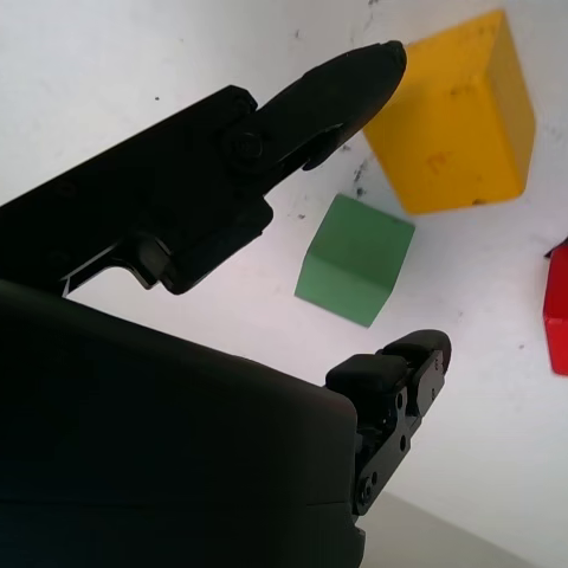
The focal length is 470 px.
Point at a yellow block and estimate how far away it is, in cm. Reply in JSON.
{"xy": [452, 136], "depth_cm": 15.5}
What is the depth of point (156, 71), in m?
0.249
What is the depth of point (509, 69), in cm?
16.1
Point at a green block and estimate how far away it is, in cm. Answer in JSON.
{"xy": [357, 249], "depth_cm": 24.7}
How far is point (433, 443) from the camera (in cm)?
50.5
